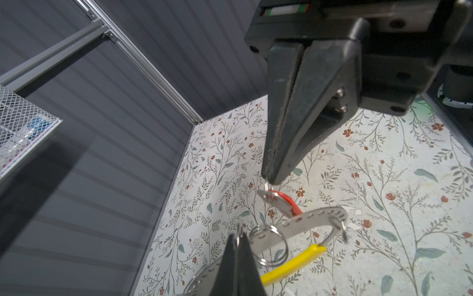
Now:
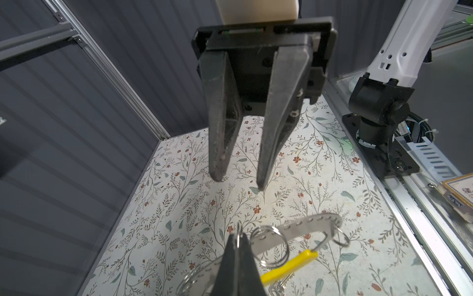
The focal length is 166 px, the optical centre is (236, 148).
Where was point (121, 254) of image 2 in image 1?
[171, 232]
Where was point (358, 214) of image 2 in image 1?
[444, 199]
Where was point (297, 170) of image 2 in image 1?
[350, 146]
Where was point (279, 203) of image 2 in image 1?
[327, 185]
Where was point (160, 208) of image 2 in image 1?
[199, 191]
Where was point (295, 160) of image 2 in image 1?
[346, 134]
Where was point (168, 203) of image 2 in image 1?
[207, 186]
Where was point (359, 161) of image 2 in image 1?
[443, 128]
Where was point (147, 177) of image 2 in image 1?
[186, 162]
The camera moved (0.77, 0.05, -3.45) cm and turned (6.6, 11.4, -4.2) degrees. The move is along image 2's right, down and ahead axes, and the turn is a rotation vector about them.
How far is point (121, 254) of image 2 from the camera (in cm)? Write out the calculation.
In image 1: (171, 232)
Lens distortion: small, but non-square pixels can throw off triangulation
Depth ≈ 44.8 cm
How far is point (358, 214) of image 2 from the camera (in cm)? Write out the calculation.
In image 1: (444, 199)
Lens distortion: small
Corrected for the turn = (444, 199) rotated by (-6.6, -11.4, 4.2) degrees = (378, 221)
Shift in x = 378 − 358 = 20 px
Pixels from centre = 378 − 236 = 142 px
Depth = (focal length × move right − pixels from centre × move ahead) / shift = (166 × 0.77 − 142 × (-3.45)) / 20 = (127.82 − (-489.9)) / 20 = 617.72 / 20 = 30.9 cm
